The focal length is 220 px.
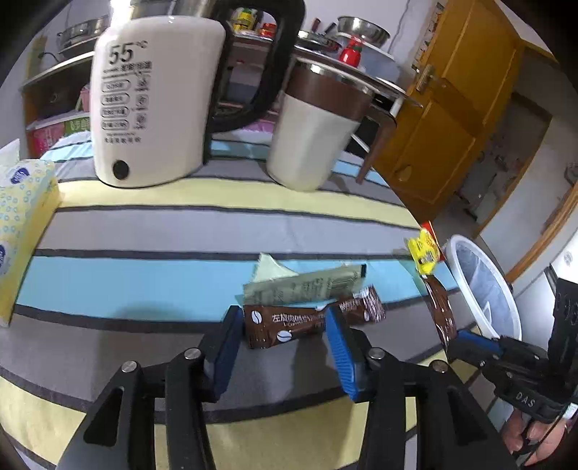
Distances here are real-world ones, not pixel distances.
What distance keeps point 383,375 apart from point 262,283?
79 millimetres

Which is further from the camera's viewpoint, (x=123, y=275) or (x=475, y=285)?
(x=475, y=285)

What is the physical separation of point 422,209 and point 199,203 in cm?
163.2

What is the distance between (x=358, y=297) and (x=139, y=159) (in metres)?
0.212

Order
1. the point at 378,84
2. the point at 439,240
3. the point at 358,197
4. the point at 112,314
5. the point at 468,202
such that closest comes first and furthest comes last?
1. the point at 112,314
2. the point at 358,197
3. the point at 378,84
4. the point at 439,240
5. the point at 468,202

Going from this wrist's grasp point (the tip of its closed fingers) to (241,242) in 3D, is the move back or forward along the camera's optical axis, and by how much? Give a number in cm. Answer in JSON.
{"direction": "forward", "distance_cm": 3.6}

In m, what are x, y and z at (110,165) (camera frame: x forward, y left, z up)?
(0.145, 0.163, 0.081)

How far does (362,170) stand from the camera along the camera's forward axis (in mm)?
233

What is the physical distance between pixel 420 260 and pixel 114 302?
0.265m

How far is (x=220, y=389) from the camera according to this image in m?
0.069

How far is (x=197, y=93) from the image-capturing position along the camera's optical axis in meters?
0.145

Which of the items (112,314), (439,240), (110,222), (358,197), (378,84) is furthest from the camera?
(439,240)

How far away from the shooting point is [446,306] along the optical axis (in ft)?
0.580

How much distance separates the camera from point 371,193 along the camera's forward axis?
0.980ft

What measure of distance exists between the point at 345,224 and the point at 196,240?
14.6 cm

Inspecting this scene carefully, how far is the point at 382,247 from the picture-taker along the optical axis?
218 mm

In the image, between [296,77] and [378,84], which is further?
[378,84]

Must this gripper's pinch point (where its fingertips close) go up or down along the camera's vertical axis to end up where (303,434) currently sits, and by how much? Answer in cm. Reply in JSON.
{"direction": "down", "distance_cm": 6.2}

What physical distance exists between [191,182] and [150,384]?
18.6cm

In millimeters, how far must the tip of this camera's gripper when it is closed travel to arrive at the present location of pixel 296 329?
13

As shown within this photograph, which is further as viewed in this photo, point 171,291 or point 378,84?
point 378,84

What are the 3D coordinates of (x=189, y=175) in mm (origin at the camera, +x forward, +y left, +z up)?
(204, 100, 80)

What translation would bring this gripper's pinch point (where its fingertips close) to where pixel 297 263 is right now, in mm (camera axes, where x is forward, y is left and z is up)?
(39, -9, 27)

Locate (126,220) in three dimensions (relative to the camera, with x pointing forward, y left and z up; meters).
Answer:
(0.144, 0.129, 0.026)

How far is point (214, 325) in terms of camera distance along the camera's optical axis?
0.119 meters

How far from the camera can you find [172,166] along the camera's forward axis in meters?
0.180

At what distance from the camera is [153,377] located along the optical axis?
0.209ft
